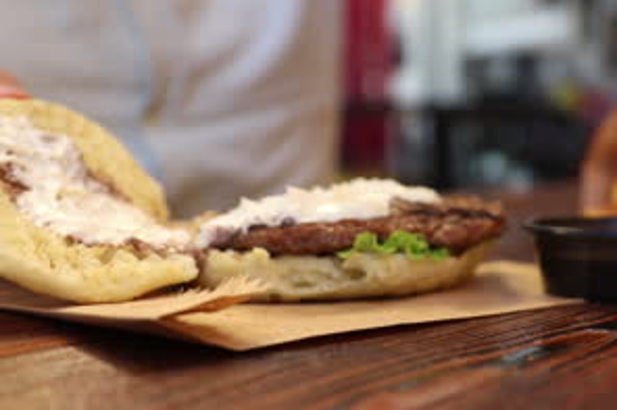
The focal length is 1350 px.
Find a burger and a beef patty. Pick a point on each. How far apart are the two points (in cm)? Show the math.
Burger: at (349, 240), depth ≈ 46.2 cm
Beef patty: at (401, 217), depth ≈ 47.4 cm
Difference across the image ≈ 1.8 cm
Depth difference = 47.4 - 46.2 = 1.2 cm
Straight-line distance = sqrt(difference across the image^2 + depth difference^2) = sqrt(1.8^2 + 1.2^2) = 2.2 cm
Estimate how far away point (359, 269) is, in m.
0.47
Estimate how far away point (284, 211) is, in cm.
46.7
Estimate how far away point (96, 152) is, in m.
0.50
